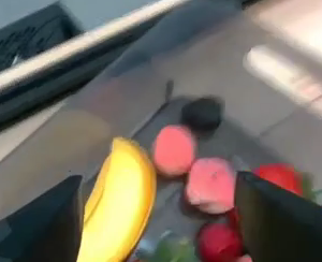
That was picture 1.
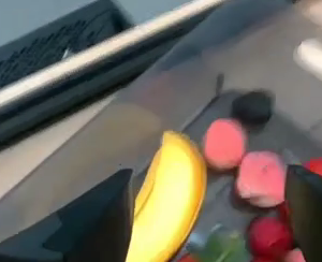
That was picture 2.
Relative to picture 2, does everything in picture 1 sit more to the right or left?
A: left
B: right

A

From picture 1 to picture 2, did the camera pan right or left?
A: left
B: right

A

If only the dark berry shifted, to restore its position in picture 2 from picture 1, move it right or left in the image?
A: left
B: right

B

